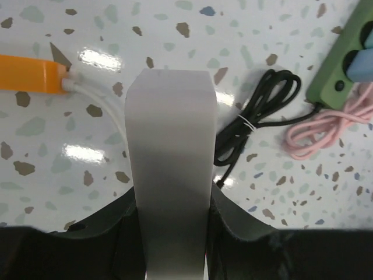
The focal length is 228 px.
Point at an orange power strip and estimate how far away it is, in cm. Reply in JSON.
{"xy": [29, 73], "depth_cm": 20.7}
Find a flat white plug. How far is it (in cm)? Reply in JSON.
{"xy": [170, 163], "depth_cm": 8.6}
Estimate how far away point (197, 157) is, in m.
0.085
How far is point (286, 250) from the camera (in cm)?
3.3
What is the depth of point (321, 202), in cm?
40.0
